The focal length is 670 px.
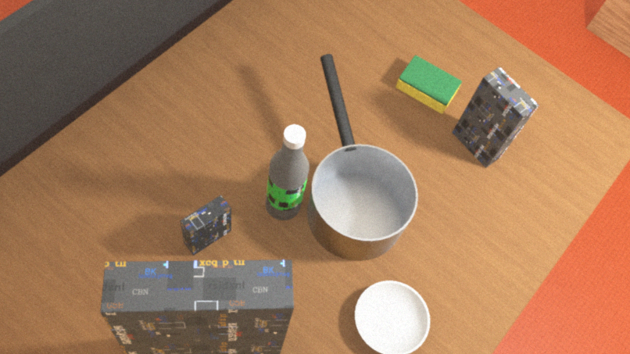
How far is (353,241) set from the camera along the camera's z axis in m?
1.022

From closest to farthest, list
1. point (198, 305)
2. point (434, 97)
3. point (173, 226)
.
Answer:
point (198, 305) → point (173, 226) → point (434, 97)

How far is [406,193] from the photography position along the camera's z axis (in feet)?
3.632

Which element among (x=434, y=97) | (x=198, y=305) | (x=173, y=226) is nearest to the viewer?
(x=198, y=305)

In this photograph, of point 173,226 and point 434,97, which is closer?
point 173,226

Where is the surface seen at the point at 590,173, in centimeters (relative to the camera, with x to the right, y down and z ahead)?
(51.0, -0.6, 122.9)

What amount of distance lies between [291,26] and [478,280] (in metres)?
0.601

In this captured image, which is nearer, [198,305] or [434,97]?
[198,305]

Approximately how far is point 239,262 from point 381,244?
0.354m

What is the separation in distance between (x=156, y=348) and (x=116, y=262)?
0.589 ft

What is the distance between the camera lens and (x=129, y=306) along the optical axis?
0.700 m

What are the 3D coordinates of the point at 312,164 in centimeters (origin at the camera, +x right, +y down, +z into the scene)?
(-0.5, -2.2, 117.0)

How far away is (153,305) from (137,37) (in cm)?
65.6

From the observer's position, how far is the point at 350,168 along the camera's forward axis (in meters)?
1.151

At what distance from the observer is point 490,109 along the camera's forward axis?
43.66 inches

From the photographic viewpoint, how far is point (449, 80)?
1249 millimetres

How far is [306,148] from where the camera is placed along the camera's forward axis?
1184 millimetres

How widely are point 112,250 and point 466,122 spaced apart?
640 millimetres

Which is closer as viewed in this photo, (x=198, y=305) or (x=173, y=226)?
(x=198, y=305)

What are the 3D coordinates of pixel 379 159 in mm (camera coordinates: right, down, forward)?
(108, -29, 1114)

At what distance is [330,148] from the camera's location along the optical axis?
3.904 feet

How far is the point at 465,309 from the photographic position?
3.539 feet

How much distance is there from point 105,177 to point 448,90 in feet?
2.075
